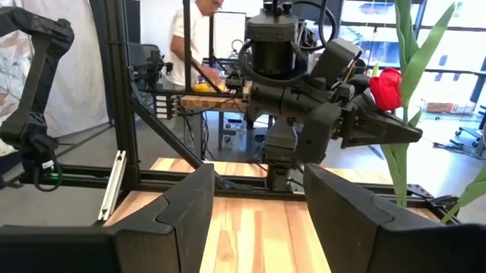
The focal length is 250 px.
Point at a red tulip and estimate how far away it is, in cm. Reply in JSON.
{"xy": [385, 83], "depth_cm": 26.1}
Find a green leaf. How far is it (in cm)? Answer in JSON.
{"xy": [419, 61], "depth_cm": 23.4}
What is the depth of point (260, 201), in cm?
59.5
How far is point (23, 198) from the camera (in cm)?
180.8
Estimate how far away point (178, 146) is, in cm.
56.8
